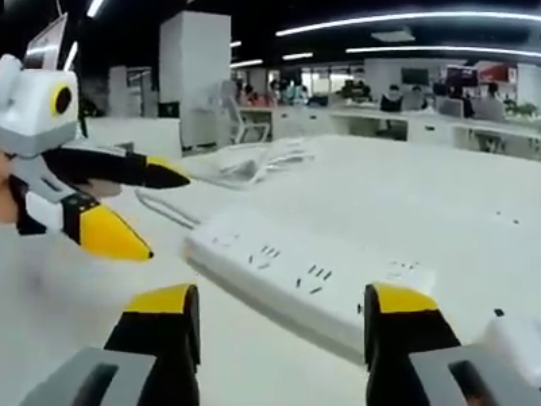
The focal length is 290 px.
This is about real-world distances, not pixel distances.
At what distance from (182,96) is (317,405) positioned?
455.4 cm

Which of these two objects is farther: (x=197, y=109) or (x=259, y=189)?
(x=197, y=109)

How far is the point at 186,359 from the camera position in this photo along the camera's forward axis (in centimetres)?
7.4

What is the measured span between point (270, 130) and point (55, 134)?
10.052ft

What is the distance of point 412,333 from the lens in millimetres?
74

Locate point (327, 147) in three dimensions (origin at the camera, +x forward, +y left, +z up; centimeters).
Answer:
(77.9, -15.9, 15.4)

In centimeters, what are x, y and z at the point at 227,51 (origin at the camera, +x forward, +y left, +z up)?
(434.7, 77.0, 255.9)

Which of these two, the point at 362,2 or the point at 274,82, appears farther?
the point at 274,82

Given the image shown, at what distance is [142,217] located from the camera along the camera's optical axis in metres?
0.354

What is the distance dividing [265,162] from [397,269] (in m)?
0.366

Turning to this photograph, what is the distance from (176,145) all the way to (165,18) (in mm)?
3799

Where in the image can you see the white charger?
(522,344)

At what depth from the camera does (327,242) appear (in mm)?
219

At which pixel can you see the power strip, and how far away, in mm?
[306,274], 191 mm

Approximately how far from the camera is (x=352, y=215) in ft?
1.132

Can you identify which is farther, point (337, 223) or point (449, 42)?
point (449, 42)

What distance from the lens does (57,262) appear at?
0.788 ft

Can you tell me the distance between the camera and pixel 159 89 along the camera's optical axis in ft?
14.654

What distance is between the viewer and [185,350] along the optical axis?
0.074 m
